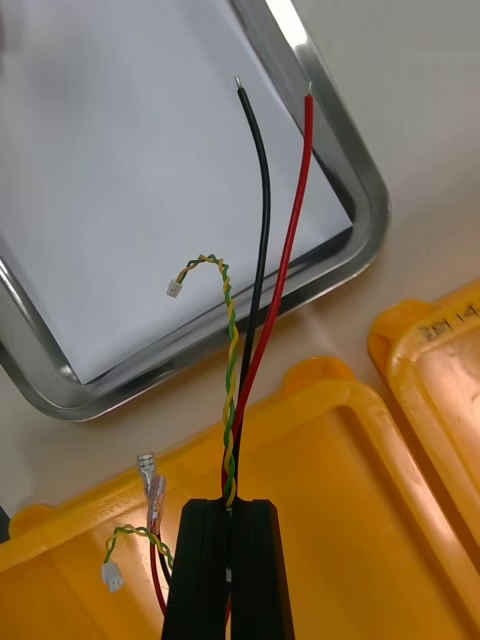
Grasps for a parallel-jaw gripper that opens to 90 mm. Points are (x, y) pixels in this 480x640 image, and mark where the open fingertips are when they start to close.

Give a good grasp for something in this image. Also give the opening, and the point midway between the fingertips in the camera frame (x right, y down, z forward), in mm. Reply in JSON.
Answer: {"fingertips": [[277, 174], [324, 180]], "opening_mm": 27, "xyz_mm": [40, -82, 226]}

